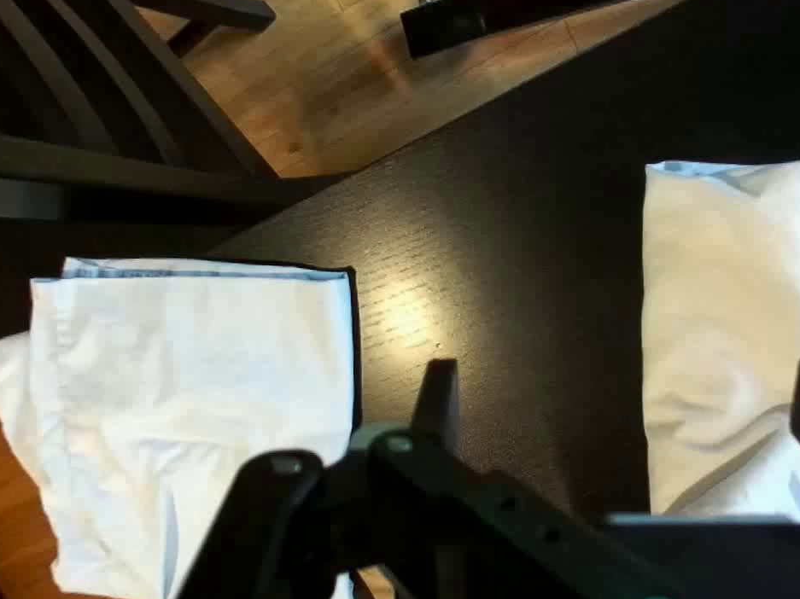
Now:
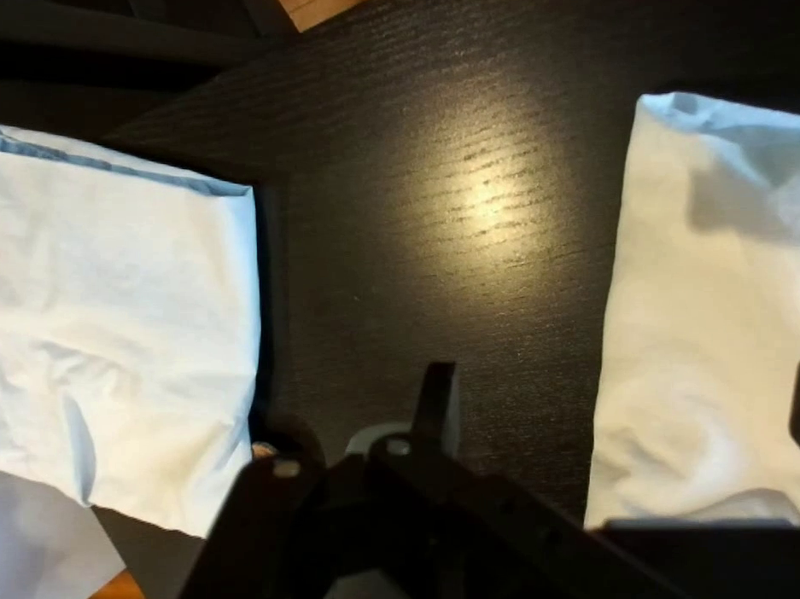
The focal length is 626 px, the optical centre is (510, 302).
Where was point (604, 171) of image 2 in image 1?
[626, 214]
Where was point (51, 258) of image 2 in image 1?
[162, 359]
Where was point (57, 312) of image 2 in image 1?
[167, 406]
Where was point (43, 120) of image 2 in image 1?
[126, 252]
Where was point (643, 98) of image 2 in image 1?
[648, 165]
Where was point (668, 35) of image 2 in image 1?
[659, 122]
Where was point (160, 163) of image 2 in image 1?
[261, 265]
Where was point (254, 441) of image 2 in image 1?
hidden
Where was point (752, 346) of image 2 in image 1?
[753, 305]
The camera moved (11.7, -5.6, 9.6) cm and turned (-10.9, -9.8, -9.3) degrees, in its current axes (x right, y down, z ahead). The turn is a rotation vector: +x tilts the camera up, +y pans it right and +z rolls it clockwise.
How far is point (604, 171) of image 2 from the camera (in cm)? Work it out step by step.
Match in image 1: (626, 214)
Lens distortion: small
Corrected for the turn = (626, 214) rotated by (10.9, 9.8, 9.3) degrees = (774, 112)
Disparity in x = 774 - 604 = 170 px
Pixels from centre = 774 - 510 = 264 px
Depth = (focal length * move right - pixels from centre * move ahead) / disparity = (626 * 11.7 - 264 * 9.6) / 170 = (7324.2 - 2534.4) / 170 = 4789.8 / 170 = 28.2 cm
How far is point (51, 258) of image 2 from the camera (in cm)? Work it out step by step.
Match in image 1: (162, 359)
Lens distortion: small
Corrected for the turn = (162, 359) rotated by (10.9, 9.8, 9.3) degrees = (294, 195)
Disparity in x = 294 - 51 = 243 px
Pixels from centre = 294 - 510 = -216 px
Depth = (focal length * move right - pixels from centre * move ahead) / disparity = (626 * 11.7 - (-216) * 9.6) / 243 = (7324.2 - (-2073.6)) / 243 = 9397.8 / 243 = 38.7 cm
